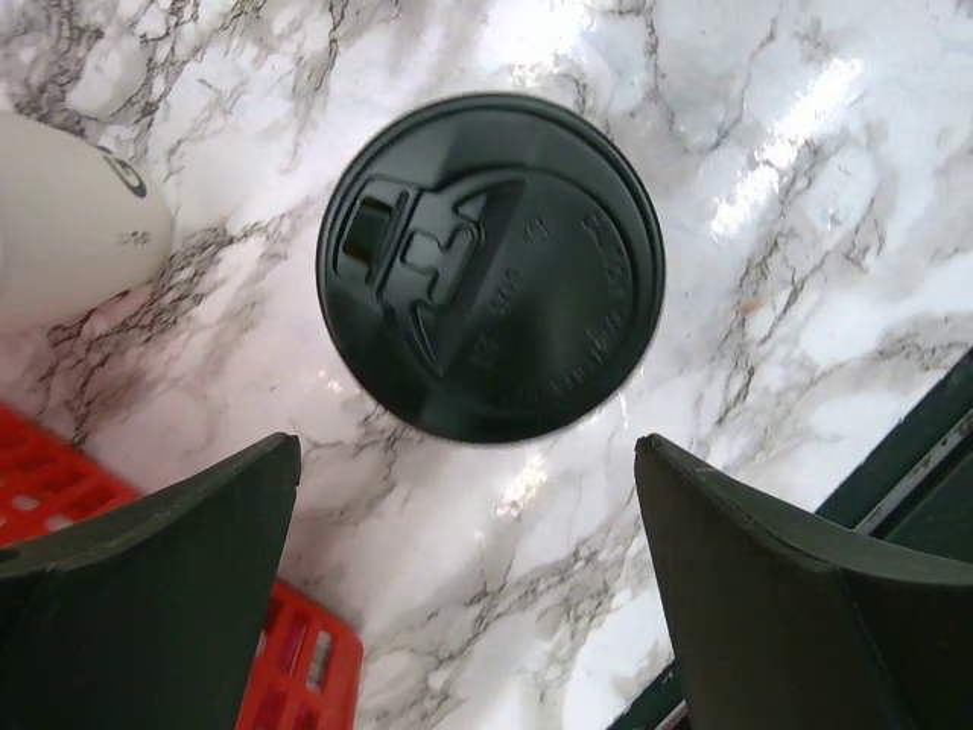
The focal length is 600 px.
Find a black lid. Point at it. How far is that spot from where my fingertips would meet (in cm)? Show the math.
Where the fingertips would meet: at (465, 447), depth ≈ 14.9 cm
Black lid: at (491, 269), depth ≈ 14.3 cm
Forward = object depth - fingertip depth = 14.3 - 14.9 = -0.6 cm
Right of the fingertips ≈ 0.7 cm
Down from the fingertips ≈ -4.3 cm
Total distance = √(forward² + right² + down²) = √((-0.6)² + 0.7² + (-4.3)²) = 4.4 cm
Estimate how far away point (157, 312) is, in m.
0.267
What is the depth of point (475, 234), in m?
0.141
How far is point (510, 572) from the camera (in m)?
0.294
